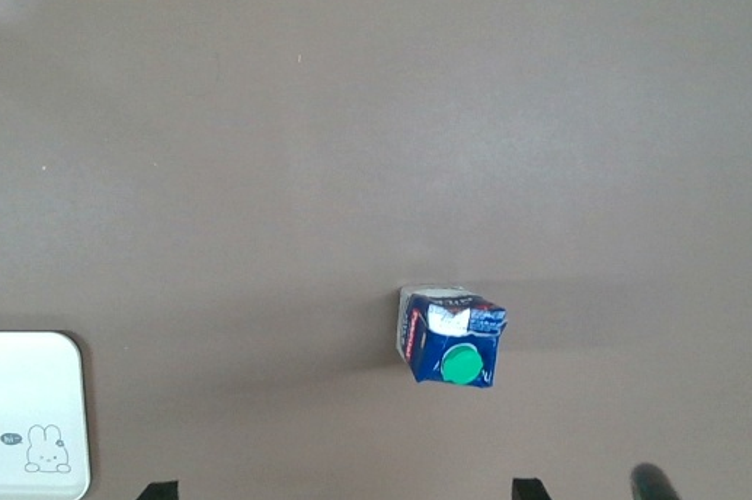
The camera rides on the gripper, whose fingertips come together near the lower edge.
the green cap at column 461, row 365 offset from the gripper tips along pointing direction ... 29.4 cm
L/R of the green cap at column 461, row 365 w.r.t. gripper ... right
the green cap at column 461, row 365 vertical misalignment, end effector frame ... 4.1 cm down
